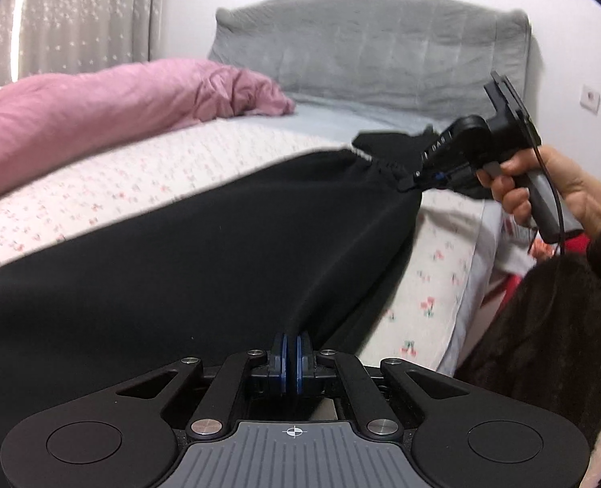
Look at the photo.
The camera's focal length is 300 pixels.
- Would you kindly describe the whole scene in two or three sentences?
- A black cloth is spread over a bed with a floral sheet, with the gripper's jaws at the near edge of the cloth and another black hand-held device at its far corner. A person's hand holds that device on the right. A rolled pink cover lies on the bed, and a grey cushioned headboard stands behind it.
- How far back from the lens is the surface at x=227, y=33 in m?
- 1.419 m
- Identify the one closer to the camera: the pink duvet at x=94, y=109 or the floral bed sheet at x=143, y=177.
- The floral bed sheet
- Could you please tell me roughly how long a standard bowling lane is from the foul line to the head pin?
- It is about 18.3 metres, or 60 feet, long.
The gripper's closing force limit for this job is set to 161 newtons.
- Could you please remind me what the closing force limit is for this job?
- 161 newtons
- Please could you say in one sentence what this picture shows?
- The picture shows a black piece of fabric being handled on a bed with a gripper in front and a second hand-held device on the right.
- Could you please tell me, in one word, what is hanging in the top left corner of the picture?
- Curtain
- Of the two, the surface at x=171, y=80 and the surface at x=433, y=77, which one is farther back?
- The surface at x=433, y=77
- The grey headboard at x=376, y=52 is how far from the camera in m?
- 0.990 m
